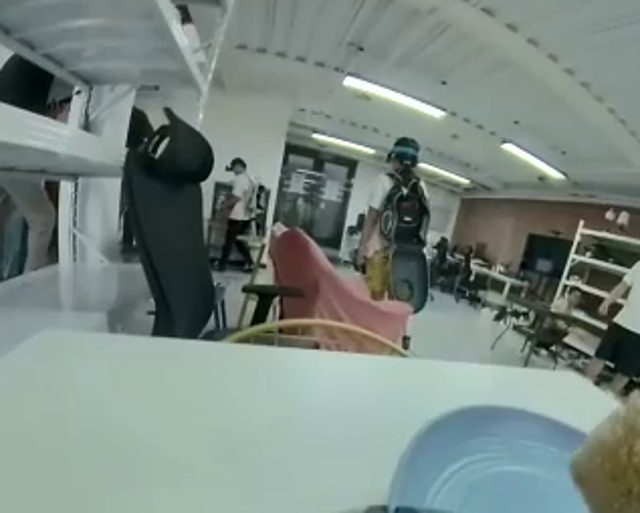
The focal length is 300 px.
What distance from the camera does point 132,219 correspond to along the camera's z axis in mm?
700

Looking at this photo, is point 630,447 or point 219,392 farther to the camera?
point 219,392

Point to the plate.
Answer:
(499,473)

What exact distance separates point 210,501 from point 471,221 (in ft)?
21.429

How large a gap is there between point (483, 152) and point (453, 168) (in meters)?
0.709

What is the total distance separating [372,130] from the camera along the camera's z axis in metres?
5.816

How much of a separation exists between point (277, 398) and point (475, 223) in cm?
640.5

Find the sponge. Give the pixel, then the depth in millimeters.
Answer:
[634,487], 60 millimeters

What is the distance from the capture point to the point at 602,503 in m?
0.070

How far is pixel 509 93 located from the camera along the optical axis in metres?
3.124

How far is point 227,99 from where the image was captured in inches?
192.29

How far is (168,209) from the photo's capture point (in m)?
0.872

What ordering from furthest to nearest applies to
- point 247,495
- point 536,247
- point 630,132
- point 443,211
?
point 443,211 → point 536,247 → point 630,132 → point 247,495

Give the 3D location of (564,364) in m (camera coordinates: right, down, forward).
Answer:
(2.893, 1.113, 2.729)

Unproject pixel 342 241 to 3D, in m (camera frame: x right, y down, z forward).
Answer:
(0.427, -0.305, 6.215)

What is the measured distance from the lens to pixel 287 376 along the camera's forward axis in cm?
29.3

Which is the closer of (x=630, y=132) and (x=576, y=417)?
(x=576, y=417)

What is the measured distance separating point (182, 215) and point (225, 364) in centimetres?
78.5

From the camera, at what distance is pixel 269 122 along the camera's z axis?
17.023ft
